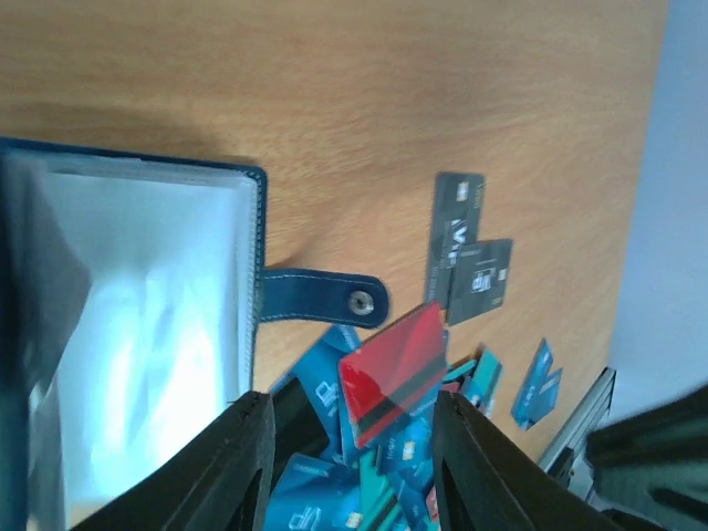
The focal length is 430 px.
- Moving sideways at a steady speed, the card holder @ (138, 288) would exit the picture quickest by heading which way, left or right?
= left
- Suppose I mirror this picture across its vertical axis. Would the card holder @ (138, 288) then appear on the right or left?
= right
